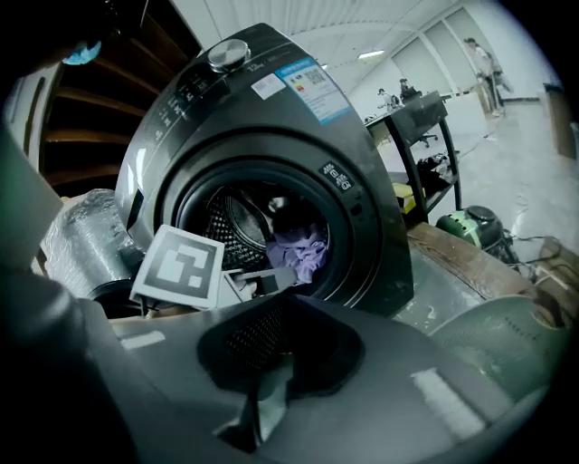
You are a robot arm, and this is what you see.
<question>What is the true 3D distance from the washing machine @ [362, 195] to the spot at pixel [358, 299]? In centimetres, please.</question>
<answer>roughly 24.5 cm</answer>
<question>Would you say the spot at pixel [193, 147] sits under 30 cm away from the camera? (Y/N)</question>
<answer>Y</answer>
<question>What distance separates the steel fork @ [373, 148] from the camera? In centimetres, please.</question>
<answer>This image doesn't seem to have a steel fork in it.</answer>
